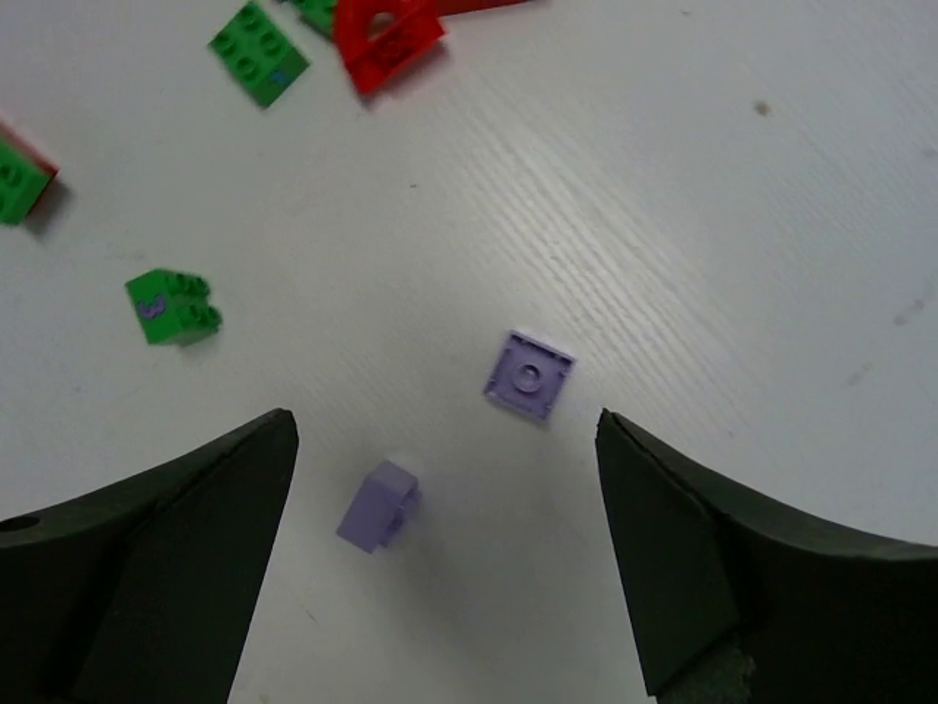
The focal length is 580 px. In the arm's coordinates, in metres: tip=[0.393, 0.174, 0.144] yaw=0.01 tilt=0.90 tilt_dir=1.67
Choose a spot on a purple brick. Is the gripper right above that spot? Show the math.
Purple brick: at (529, 374)
Going straight down, the gripper lands at: (485, 396)
Error right in the picture ≈ 0.021 m
Error up in the picture ≈ 0.012 m
Picture right, in the arm's axes = (cos(yaw), sin(yaw)) = (cos(0.01), sin(0.01)) = (1.000, 0.010)
Picture up, in the arm's axes = (-sin(yaw), cos(yaw)) = (-0.010, 1.000)
Move = error right × picture right + error up × picture up = 0.021 × (1.000, 0.010) + 0.012 × (-0.010, 1.000) = (0.021, 0.012) m
New position = tip + move = (0.393, 0.174) + (0.021, 0.012) = (0.414, 0.186) m
Length of the move = √(0.021² + 0.012²) = 0.024 m
Lined up (within 0.02 m)? 0.024 ≥ 0.02, so no
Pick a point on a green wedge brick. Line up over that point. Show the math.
Green wedge brick: at (255, 52)
Going straight down, the gripper lands at: (485, 396)
Error right in the picture ≈ -0.107 m
Error up in the picture ≈ 0.161 m
Picture right, in the arm's axes = (cos(yaw), sin(yaw)) = (cos(0.01), sin(0.01)) = (1.000, 0.010)
Picture up, in the arm's axes = (-sin(yaw), cos(yaw)) = (-0.010, 1.000)
Move = error right × picture right + error up × picture up = -0.107 × (1.000, 0.010) + 0.161 × (-0.010, 1.000) = (-0.109, 0.160) m
New position = tip + move = (0.393, 0.174) + (-0.109, 0.160) = (0.284, 0.334) m
Length of the move = √((-0.109)² + 0.160²) = 0.194 m
Lined up before the move (within 0.02 m)? 0.194 ≥ 0.02, so no
